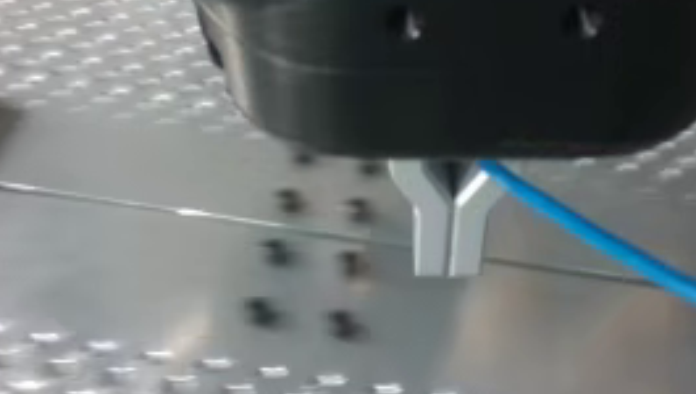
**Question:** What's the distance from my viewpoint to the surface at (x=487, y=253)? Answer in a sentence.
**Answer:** I'd say 0.323 m.

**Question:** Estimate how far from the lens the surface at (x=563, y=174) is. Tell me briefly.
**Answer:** Somewhere near 0.360 m.

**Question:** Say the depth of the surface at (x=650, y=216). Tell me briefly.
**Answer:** 0.343 m.

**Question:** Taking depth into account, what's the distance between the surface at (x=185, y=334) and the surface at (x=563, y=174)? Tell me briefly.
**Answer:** Roughly 0.182 m.

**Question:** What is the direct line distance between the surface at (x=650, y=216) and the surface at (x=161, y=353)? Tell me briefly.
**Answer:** Close to 0.211 m.

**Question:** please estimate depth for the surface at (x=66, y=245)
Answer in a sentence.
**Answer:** I'd estimate 0.315 m.

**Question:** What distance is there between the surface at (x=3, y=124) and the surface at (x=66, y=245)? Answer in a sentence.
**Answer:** They're about 0.081 m apart.

